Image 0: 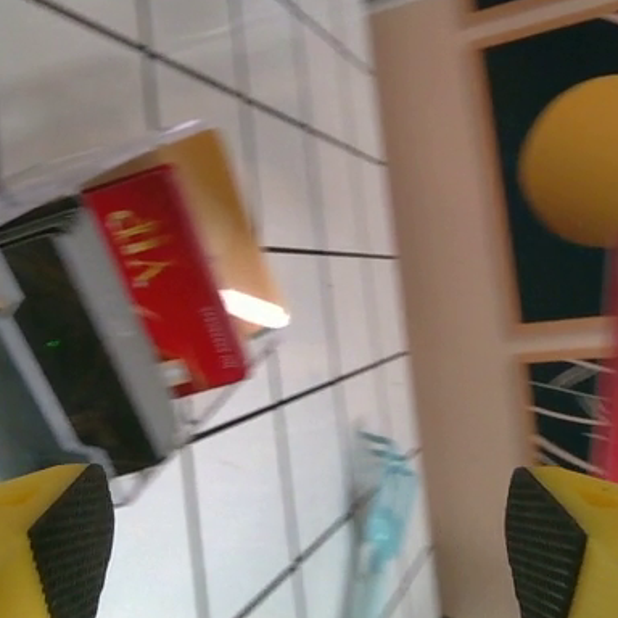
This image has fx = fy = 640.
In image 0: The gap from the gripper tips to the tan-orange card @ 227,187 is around 17.2 cm.
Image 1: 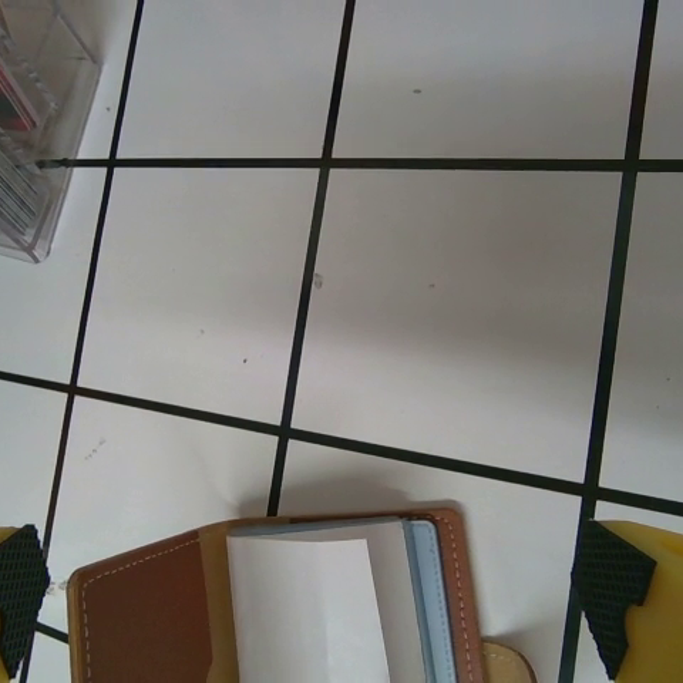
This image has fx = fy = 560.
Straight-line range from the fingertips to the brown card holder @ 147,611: 9.0 cm.
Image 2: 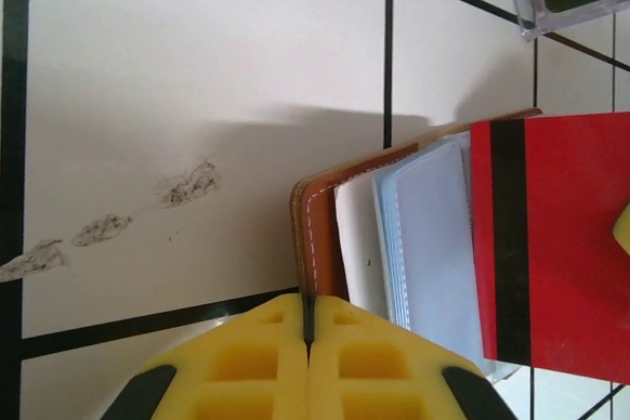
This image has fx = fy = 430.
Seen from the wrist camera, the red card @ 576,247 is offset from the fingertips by 8.7 cm to the right.
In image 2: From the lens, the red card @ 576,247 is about 13.8 cm away.
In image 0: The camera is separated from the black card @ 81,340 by 19.2 cm.
